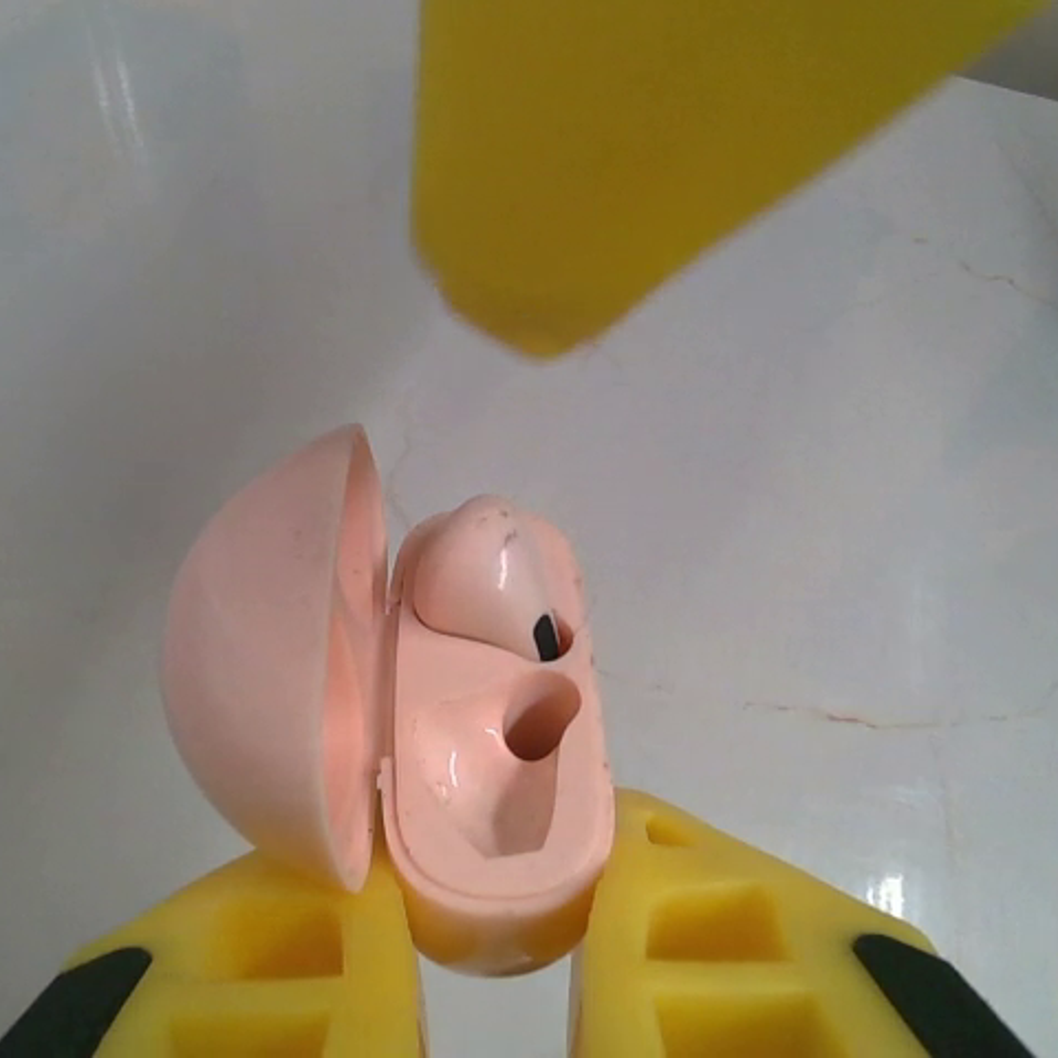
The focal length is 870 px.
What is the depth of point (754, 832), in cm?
21.6
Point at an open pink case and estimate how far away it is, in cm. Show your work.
Location: (488, 772)
Edges: (177, 583), (610, 800)
Size in the image = √((610 − 177)² + (800 − 583)²) = 484 px
Real size ≈ 4.1 cm
Depth = focal length × real size / size in the image = 870 × 4.1 / 484 = 7.4 cm
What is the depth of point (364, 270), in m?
0.334
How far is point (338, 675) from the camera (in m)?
0.070
